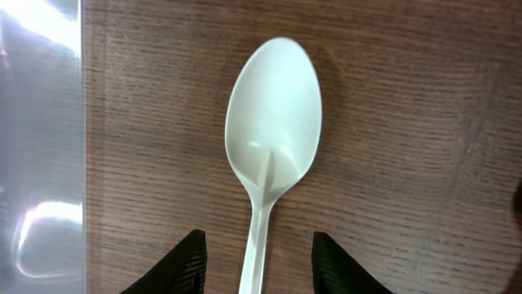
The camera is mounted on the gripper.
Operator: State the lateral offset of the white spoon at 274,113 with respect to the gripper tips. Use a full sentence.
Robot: The lateral move that lines the hand up with the white spoon at 274,113 is 6 millimetres to the right.
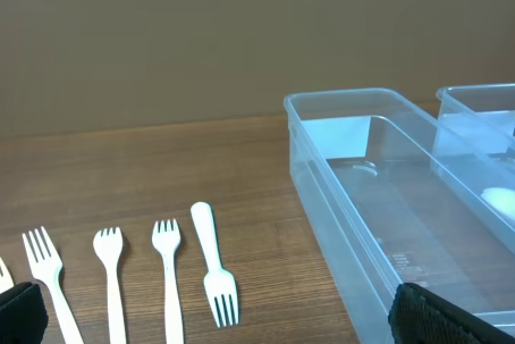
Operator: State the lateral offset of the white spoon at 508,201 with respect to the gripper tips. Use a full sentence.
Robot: The lateral move that lines the hand up with the white spoon at 508,201 is 259 millimetres to the right.
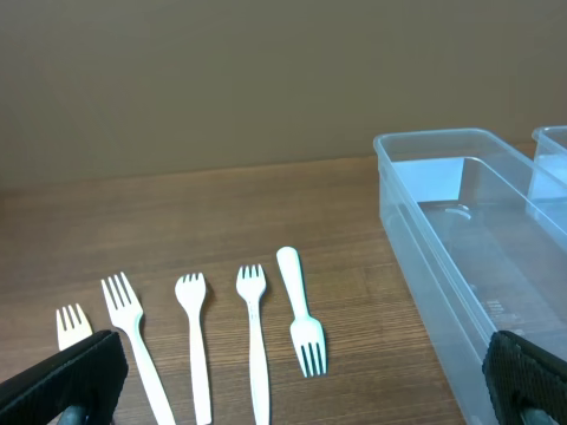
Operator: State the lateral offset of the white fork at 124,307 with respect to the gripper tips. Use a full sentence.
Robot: The lateral move that lines the hand up with the white fork at 124,307 is 171 millimetres to the left.
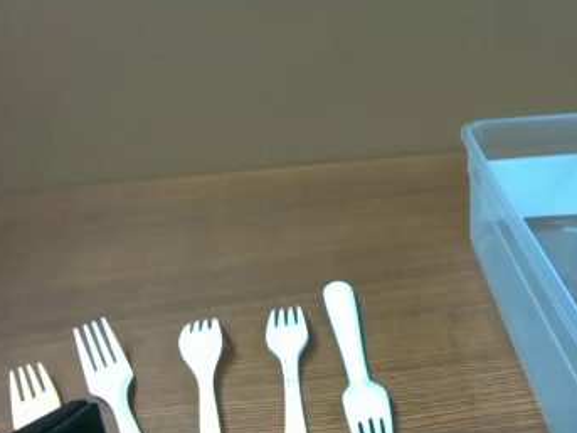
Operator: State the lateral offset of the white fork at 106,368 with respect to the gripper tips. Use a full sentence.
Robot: The lateral move that lines the hand up with the white fork at 106,368 is 171 millimetres to the left.
